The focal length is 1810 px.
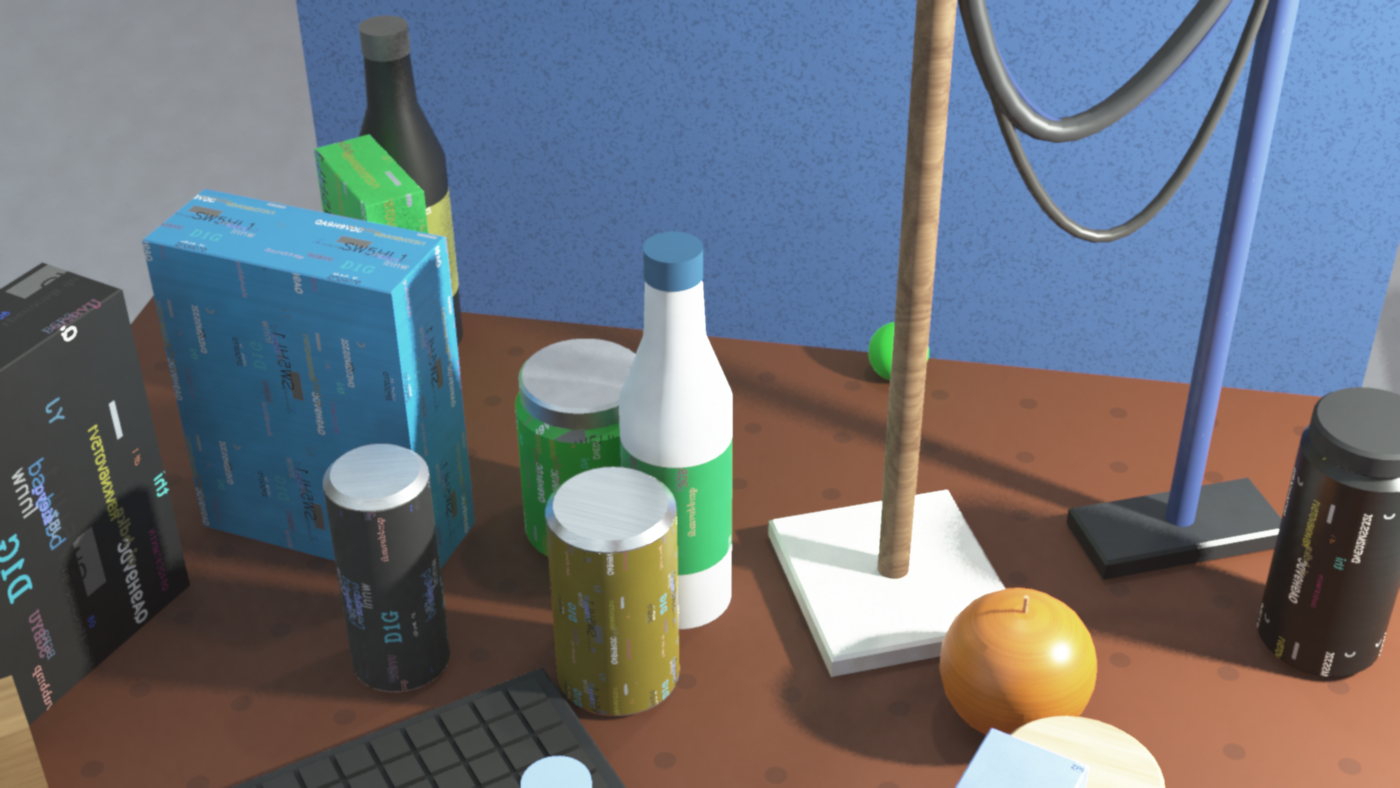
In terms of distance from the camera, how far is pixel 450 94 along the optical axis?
1.548m

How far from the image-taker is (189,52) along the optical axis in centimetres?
327.6

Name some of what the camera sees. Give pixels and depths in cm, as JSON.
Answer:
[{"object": "jar", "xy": [1338, 538], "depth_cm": 91.7}, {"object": "bottle", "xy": [683, 422], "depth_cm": 92.7}]

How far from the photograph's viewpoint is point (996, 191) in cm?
150.7

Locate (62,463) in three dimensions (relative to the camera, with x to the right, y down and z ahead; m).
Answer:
(-0.324, 0.035, 0.918)

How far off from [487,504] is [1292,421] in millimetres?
517

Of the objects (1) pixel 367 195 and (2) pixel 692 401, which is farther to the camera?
(1) pixel 367 195

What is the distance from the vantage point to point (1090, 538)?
1049 millimetres

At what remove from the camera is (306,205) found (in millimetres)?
2826

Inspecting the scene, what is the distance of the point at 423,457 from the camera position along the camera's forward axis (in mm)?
997

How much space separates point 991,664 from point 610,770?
19.8 cm

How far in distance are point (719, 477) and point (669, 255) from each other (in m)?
0.134

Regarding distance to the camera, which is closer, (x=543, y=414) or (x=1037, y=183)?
(x=1037, y=183)

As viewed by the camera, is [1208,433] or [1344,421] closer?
[1344,421]

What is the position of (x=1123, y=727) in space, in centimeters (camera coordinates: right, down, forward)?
(22.2, 17.5, 94.7)

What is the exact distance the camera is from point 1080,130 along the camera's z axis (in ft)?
2.884

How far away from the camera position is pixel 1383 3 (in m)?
1.356

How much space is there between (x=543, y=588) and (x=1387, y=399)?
0.469 metres
